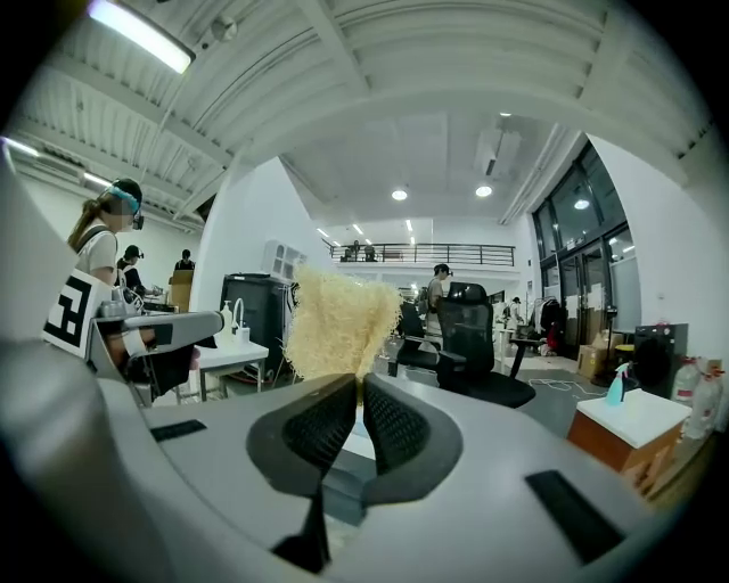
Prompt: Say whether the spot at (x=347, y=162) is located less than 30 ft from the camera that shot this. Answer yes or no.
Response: yes

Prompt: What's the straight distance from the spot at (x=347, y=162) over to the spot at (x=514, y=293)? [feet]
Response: 22.9

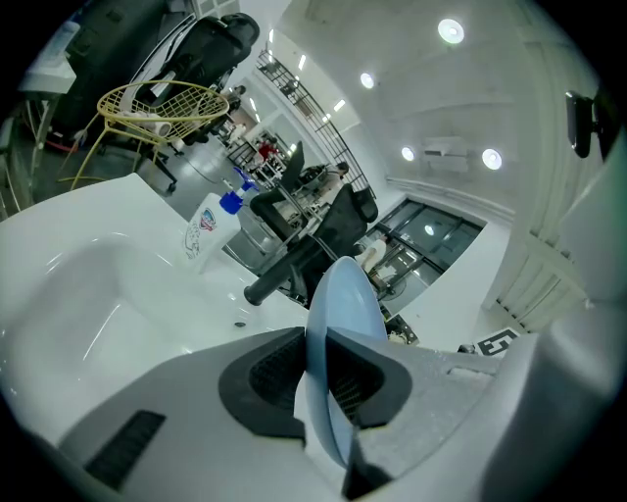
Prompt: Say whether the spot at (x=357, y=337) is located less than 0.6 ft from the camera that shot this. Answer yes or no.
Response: yes

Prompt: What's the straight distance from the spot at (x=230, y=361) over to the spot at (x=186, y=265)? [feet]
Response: 0.7

